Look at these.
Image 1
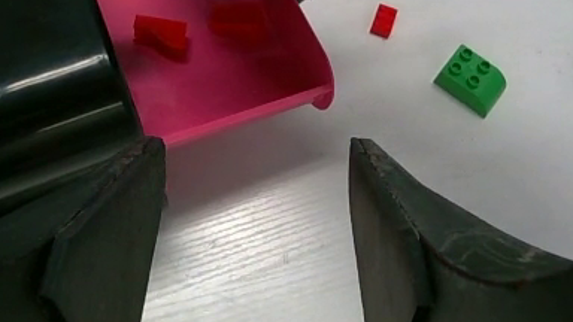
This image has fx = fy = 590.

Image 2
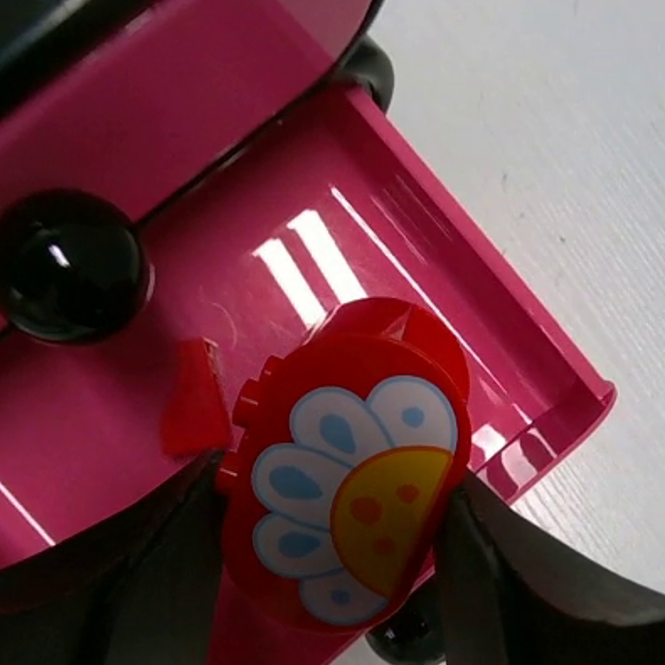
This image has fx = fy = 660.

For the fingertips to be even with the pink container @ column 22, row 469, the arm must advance 1.1 inches.
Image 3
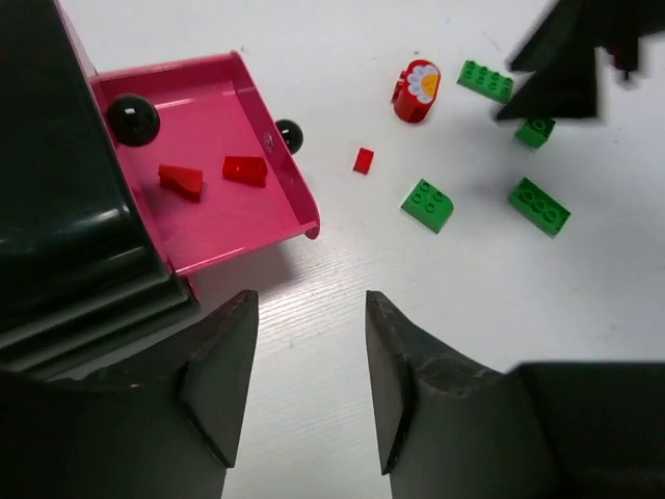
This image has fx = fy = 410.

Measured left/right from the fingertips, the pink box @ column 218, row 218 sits 3.1 inches to the left.
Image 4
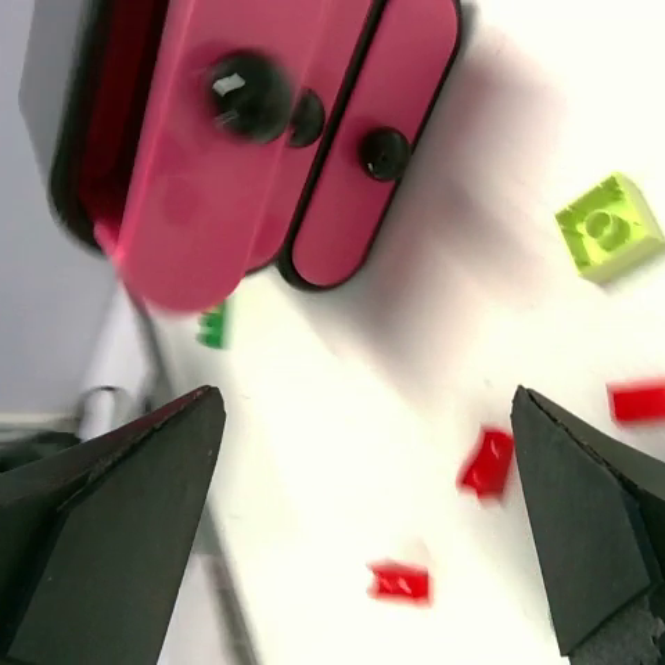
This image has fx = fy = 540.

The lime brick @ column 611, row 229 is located 5.1 inches from the end effector's fingertips.
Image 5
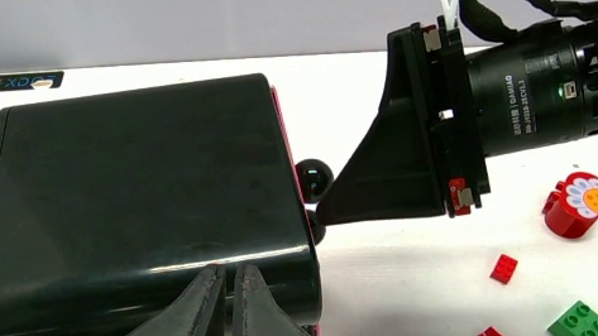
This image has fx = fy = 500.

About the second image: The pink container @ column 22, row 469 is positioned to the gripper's left.
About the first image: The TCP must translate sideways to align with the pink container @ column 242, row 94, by 0.6 inches to the left.
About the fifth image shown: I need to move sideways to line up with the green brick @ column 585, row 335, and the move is 11.0 inches to the right.
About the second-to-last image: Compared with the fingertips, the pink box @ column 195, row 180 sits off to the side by 2.5 inches to the left.
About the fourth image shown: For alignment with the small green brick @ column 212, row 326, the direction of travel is left.
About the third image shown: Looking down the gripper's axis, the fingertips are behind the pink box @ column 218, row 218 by 5.6 inches.
